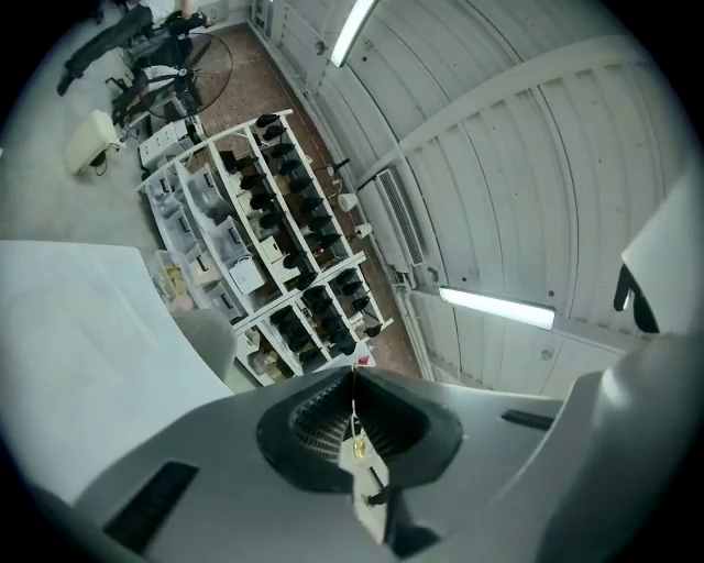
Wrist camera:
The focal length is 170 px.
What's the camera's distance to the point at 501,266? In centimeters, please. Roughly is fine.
152 centimeters
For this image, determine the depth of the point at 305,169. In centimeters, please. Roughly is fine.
178 centimeters
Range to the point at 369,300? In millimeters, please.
2235 millimeters
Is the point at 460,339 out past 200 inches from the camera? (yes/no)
No
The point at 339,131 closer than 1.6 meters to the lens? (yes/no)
No
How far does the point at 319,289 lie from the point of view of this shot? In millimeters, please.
1968 millimeters
